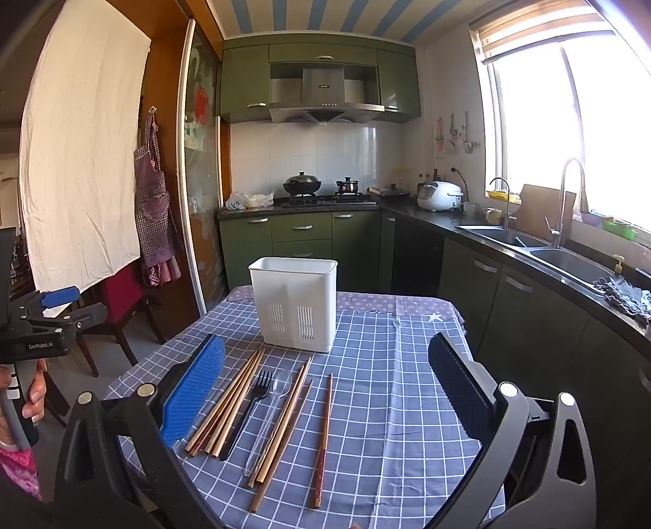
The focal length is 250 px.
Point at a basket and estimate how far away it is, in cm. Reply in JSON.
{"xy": [295, 292], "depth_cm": 40.1}
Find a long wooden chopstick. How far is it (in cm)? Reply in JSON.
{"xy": [283, 441], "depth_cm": 26.1}
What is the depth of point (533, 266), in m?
0.575
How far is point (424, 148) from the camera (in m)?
1.951
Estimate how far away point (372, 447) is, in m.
0.249
